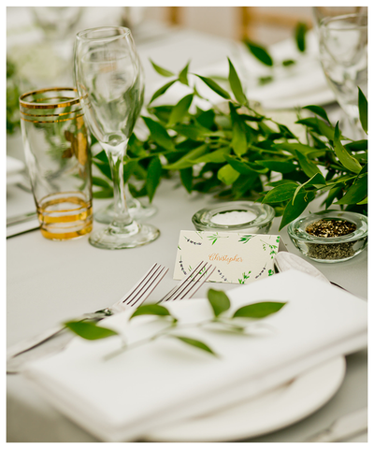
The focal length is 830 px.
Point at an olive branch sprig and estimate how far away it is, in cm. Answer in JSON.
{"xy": [177, 326], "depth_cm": 58.1}
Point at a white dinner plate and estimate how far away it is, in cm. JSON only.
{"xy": [262, 409], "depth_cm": 53.9}
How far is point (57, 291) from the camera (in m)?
0.746
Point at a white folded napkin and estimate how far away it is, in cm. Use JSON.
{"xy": [195, 371], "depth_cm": 53.9}
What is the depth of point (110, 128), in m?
0.794
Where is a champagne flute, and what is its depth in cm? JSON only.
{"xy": [111, 118], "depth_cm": 78.6}
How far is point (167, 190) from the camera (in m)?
0.984
